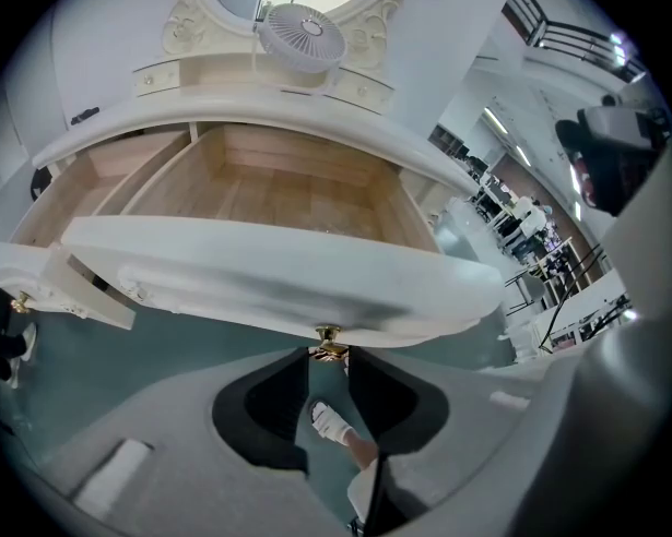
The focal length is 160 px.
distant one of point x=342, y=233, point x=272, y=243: point x=342, y=233
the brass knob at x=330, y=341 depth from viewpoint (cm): 11.2
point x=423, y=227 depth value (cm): 18.6
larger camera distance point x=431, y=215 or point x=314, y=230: point x=431, y=215
